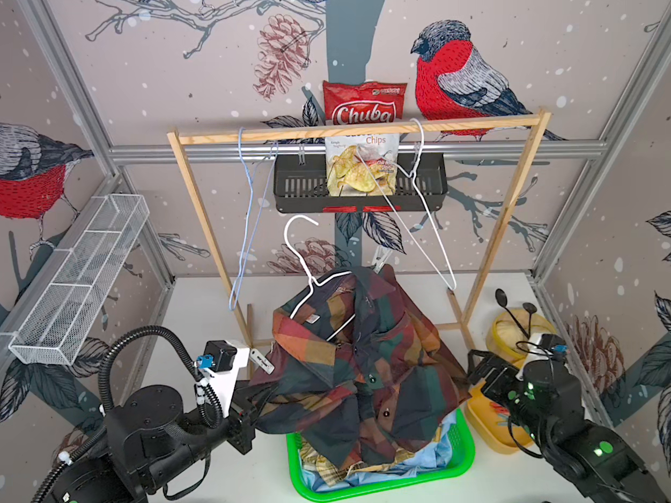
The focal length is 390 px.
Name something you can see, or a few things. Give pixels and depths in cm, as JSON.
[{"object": "wooden clothes rack", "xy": [237, 307], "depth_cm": 94.3}, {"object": "white wire mesh basket", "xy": [66, 297], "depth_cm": 76.3}]
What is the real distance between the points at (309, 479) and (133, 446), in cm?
47.3
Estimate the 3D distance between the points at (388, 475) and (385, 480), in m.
0.01
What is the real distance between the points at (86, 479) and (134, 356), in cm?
76.5
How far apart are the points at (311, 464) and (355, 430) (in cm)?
12.7
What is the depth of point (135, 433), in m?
0.38
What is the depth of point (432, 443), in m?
0.81
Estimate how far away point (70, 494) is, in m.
0.40
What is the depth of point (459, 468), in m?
0.77
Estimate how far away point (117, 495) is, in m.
0.40
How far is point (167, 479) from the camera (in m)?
0.45
